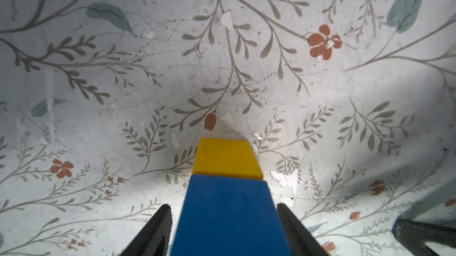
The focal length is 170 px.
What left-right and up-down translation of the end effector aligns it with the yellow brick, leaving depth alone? right by 0.2cm, up by 3.1cm
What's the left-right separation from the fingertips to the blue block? right by 0.2cm
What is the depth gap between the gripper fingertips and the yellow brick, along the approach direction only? approximately 0.6cm
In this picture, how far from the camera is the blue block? approximately 5.0cm
